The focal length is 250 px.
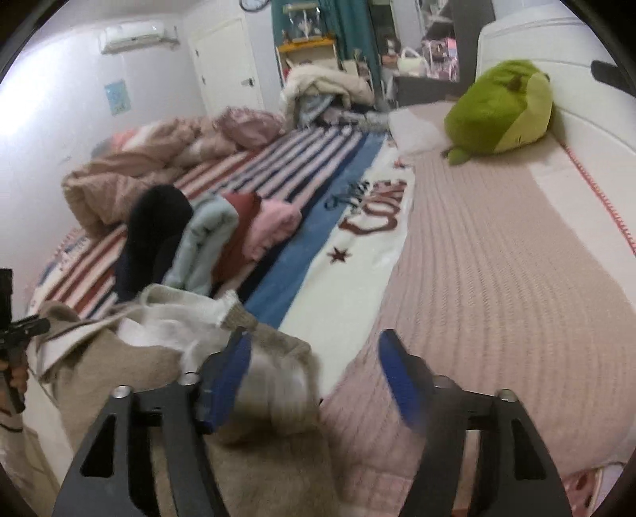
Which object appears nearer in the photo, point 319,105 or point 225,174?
point 225,174

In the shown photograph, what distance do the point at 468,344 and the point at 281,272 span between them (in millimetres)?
278

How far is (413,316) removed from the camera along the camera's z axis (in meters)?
0.20

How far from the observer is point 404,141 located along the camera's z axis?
648mm

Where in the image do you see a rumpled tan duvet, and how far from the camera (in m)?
(119, 179), 0.620 m

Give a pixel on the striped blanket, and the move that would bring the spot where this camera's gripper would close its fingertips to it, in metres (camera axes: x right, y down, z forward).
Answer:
(286, 167), offset (-0.082, -0.364, 0.599)

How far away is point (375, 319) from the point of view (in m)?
0.27

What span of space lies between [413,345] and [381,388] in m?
0.04

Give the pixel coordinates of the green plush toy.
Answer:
[501,107]

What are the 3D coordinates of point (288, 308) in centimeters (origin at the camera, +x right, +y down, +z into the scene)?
(-3.0, 4.9, 31.4)

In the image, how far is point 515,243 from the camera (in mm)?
209

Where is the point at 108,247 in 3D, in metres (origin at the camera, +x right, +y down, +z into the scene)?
(-0.632, -0.072, 0.560)

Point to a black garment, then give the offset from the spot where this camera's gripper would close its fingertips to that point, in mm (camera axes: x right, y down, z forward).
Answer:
(155, 239), offset (-243, -85, 191)

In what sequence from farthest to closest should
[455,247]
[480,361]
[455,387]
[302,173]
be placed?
[302,173]
[455,247]
[480,361]
[455,387]

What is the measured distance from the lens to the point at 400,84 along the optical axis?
3.105 feet

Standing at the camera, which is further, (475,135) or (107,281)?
(107,281)

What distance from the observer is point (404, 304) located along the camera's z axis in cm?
22.1

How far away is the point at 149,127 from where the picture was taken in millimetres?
895

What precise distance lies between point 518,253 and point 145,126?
154.3cm

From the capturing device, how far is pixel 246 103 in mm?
2626

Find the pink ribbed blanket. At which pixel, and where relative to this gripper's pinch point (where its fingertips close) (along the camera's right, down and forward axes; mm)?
(497, 278), offset (171, -29, 50)

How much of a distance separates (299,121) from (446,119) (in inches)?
56.73
